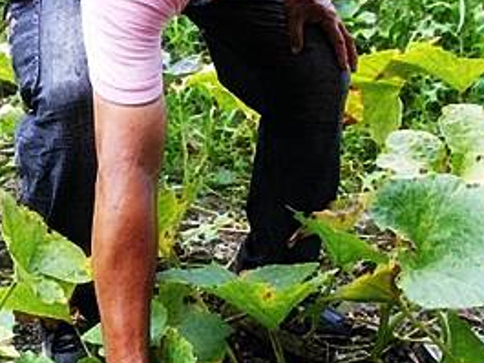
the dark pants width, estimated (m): 0.46
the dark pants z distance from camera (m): 2.81
